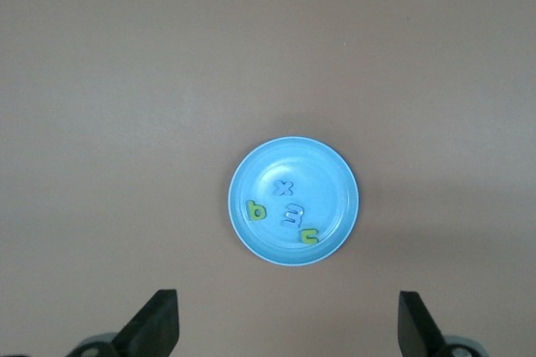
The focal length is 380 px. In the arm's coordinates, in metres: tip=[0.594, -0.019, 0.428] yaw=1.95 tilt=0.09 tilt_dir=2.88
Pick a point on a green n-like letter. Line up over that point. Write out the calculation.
Green n-like letter: pixel (308, 235)
Spot straight below the gripper: (291, 206)
Error right in the picture: about 0.027 m
Error up in the picture: about -0.048 m
Picture right, in the arm's axes = (cos(yaw), sin(yaw)) = (cos(1.95), sin(1.95)) = (-0.370, 0.929)
Picture up, in the arm's axes = (-sin(yaw), cos(yaw)) = (-0.929, -0.370)
Move = error right * picture right + error up * picture up = 0.027 * (-0.370, 0.929) + (-0.048) * (-0.929, -0.370) = (0.035, 0.043) m
New position = tip + move = (0.594, -0.019) + (0.035, 0.043) = (0.629, 0.024) m
Length of the move = sqrt(0.035^2 + 0.043^2) = 0.055 m
Lined up already (within 0.02 m)? 0.055 >= 0.02, so no
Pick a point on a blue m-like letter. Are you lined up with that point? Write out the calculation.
Blue m-like letter: pixel (294, 217)
Spot straight below the gripper: (291, 206)
Error right in the picture: about 0.005 m
Error up in the picture: about -0.018 m
Picture right, in the arm's axes = (cos(yaw), sin(yaw)) = (cos(1.95), sin(1.95)) = (-0.370, 0.929)
Picture up, in the arm's axes = (-sin(yaw), cos(yaw)) = (-0.929, -0.370)
Move = error right * picture right + error up * picture up = 0.005 * (-0.370, 0.929) + (-0.018) * (-0.929, -0.370) = (0.015, 0.011) m
New position = tip + move = (0.594, -0.019) + (0.015, 0.011) = (0.609, -0.008) m
Length of the move = sqrt(0.015^2 + 0.011^2) = 0.019 m
Lined up (within 0.02 m)? 0.019 < 0.02, so yes
